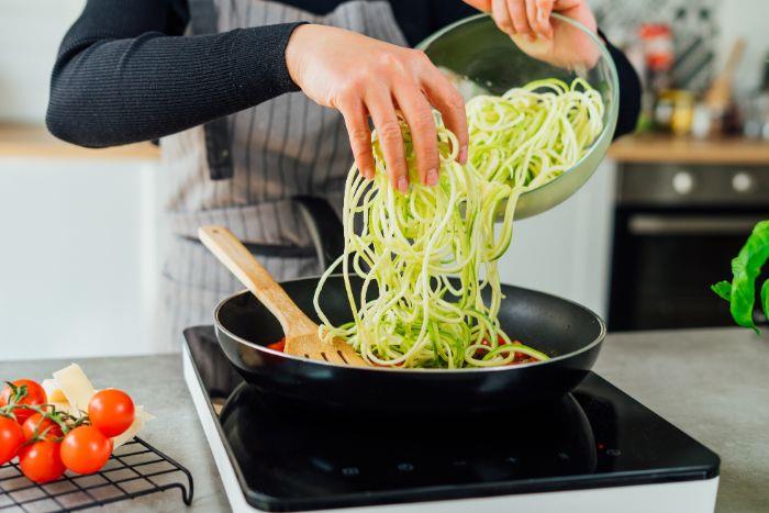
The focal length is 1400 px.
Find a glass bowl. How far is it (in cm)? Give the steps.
Pixel: (516, 68)
Endpoints: (457, 22), (602, 158)
Apparent size = sqrt((602 - 457)^2 + (158 - 22)^2) = 199 px
Actual size: about 17.5 cm
Depth = focal length * actual size / apparent size = 1400 * 17.5 / 199 = 123.1 cm
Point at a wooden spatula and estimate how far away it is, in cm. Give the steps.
Pixel: (275, 299)
Endpoints: (202, 226), (354, 365)
Apparent size = sqrt((354 - 202)^2 + (365 - 226)^2) = 206 px
Actual size: about 15.3 cm
Depth = focal length * actual size / apparent size = 1400 * 15.3 / 206 = 104.0 cm
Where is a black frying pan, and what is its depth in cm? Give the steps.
Pixel: (412, 385)
Endpoints: (224, 352), (593, 361)
Apparent size = sqrt((593 - 224)^2 + (361 - 352)^2) = 369 px
Actual size: about 24.4 cm
Depth = focal length * actual size / apparent size = 1400 * 24.4 / 369 = 92.6 cm
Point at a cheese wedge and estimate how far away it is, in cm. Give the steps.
Pixel: (79, 398)
Endpoints: (46, 379), (140, 430)
Apparent size = sqrt((140 - 46)^2 + (430 - 379)^2) = 107 px
Actual size: about 7.4 cm
Depth = focal length * actual size / apparent size = 1400 * 7.4 / 107 = 96.8 cm
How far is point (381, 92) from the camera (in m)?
0.914
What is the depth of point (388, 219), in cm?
101.7
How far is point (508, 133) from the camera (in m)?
1.162
